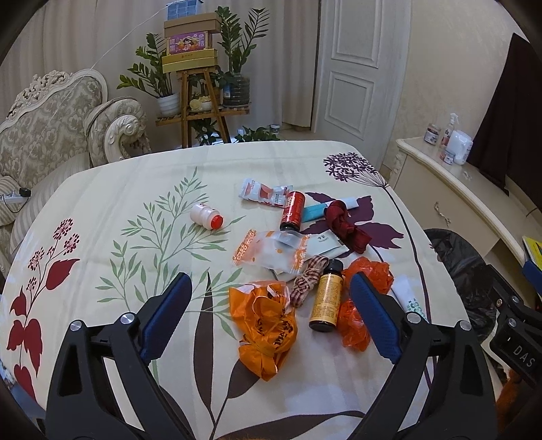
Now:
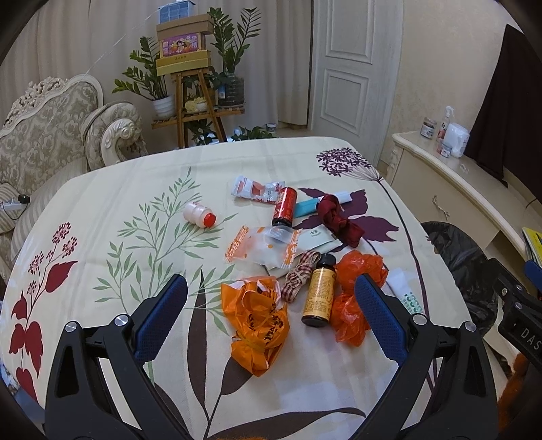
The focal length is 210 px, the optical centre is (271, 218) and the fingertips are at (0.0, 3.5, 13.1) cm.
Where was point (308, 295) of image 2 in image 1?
[316, 300]
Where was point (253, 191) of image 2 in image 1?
[261, 194]
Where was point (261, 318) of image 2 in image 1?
[271, 323]
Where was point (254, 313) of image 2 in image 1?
[263, 318]
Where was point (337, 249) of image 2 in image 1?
[343, 255]
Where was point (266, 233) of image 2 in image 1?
[275, 237]
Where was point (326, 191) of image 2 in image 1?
[333, 196]
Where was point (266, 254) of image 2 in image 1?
[275, 258]
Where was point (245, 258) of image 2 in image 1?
[253, 262]
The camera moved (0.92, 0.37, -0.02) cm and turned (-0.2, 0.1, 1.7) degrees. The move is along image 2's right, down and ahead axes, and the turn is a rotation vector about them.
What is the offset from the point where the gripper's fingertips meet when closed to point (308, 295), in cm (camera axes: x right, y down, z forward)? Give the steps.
In image 1: (316, 300)
Lens distortion: too large to triangulate
Depth ≈ 17.2 cm
Right of the camera ≈ 3.2 cm
Down from the camera ≈ 6.7 cm
From the fingertips = (right, down, depth) − fingertips = (3.2, 6.7, 17.2) − (0.0, 3.5, 13.1) = (3.2, 3.2, 4.1) cm
If I closed now, would that point be between the fingertips? no
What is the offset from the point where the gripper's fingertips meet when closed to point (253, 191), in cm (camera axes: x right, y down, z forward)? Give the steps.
In image 1: (261, 194)
Lens distortion: small
Without the rotation = (261, 194) rotated by (0.2, -0.1, -1.7) degrees = (260, 194)
Disparity in x = 260 − 253 = 7 px, too small to triangulate
Depth ≈ 27.3 cm
Right of the camera = (x − centre x) × depth ÷ focal length = (253 − 271) × 27.3 ÷ 210 = -2.3 cm
Down from the camera = (y − centre y) × depth ÷ focal length = (191 − 218) × 27.3 ÷ 210 = -3.5 cm
From the fingertips = (right, down, depth) − fingertips = (-2.3, -3.5, 27.3) − (0.0, 3.5, 13.1) = (-2.3, -7.0, 14.2) cm
If I closed now, would that point be between the fingertips? no
